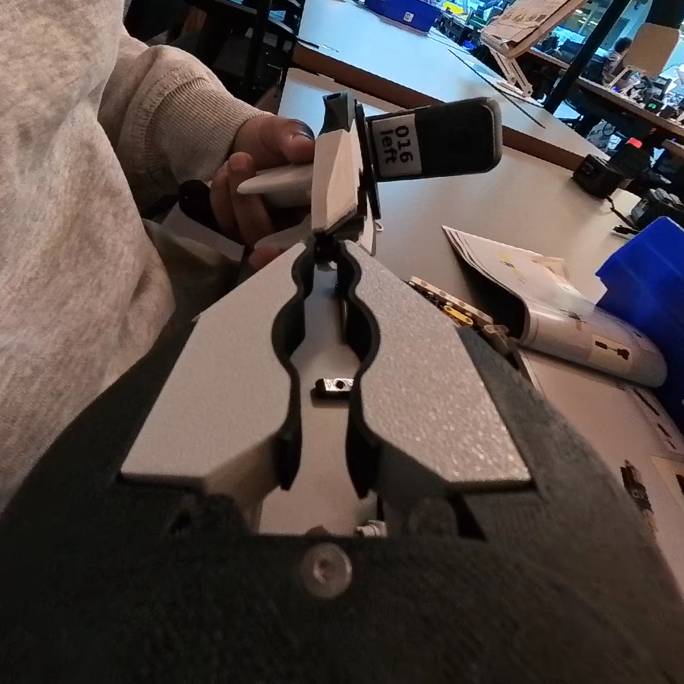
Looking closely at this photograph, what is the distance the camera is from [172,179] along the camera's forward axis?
11.70 inches

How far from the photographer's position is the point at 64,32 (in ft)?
0.486

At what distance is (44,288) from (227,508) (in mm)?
149

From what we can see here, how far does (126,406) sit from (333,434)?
146 mm

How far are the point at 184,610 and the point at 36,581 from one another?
21 mm

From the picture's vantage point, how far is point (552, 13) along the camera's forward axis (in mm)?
1016

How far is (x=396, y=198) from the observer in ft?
1.423

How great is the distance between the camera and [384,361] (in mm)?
87

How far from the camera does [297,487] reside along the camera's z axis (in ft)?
0.628

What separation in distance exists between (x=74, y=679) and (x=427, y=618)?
36 millimetres

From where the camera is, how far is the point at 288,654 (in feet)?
0.160

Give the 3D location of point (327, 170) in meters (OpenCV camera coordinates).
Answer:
(-0.006, -0.071, 0.162)

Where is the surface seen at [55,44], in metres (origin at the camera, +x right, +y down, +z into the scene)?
(-0.113, -0.118, 0.146)

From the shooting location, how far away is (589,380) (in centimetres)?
31.2

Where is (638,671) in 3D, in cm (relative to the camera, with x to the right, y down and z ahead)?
(3.0, 3.2, 4.9)

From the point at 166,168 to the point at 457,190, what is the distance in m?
0.364

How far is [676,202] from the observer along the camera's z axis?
65.9 centimetres
